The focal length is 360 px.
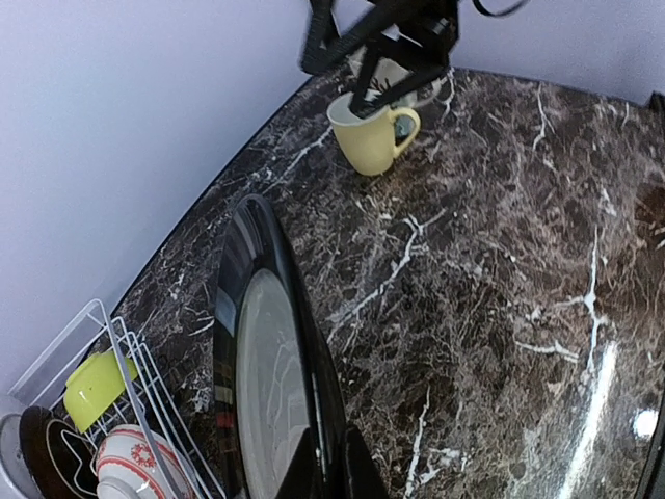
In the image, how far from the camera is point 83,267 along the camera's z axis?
468 mm

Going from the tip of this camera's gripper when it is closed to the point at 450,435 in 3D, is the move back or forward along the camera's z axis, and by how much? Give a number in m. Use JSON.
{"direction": "forward", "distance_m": 0.191}

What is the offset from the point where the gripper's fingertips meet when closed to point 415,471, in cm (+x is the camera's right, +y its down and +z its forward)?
(8.0, 14.6, 18.1)

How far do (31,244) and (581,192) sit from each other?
2.460 feet

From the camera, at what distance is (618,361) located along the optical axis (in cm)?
25.7

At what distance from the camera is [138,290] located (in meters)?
0.514

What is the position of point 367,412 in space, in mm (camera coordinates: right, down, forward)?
(42, 156, 320)

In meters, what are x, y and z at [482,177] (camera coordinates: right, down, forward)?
(0.212, -0.098, 0.437)

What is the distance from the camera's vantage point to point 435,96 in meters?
0.566

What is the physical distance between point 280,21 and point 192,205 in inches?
16.75

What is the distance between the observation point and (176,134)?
21.35 inches

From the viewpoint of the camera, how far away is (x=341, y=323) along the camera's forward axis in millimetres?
384

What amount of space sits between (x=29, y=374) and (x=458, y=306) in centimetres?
62.4

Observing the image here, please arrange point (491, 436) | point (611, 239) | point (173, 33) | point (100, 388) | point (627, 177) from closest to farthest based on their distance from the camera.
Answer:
1. point (491, 436)
2. point (100, 388)
3. point (611, 239)
4. point (627, 177)
5. point (173, 33)

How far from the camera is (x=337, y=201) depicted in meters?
0.489

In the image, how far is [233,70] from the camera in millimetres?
593

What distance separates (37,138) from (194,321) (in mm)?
336

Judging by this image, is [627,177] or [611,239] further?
[627,177]

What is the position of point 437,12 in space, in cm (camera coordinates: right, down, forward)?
(7.6, -15.7, 19.2)

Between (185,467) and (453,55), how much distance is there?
826 millimetres

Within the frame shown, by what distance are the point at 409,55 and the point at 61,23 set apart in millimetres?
453

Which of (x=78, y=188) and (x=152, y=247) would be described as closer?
(x=78, y=188)

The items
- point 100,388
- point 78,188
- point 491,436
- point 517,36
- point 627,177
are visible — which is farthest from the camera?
point 517,36

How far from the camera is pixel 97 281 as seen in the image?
1.619 feet

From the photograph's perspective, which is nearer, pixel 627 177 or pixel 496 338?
pixel 496 338

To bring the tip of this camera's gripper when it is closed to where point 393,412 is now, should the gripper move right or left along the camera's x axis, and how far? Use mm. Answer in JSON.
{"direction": "right", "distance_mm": 64}

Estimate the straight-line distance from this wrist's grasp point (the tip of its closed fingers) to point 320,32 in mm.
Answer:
187
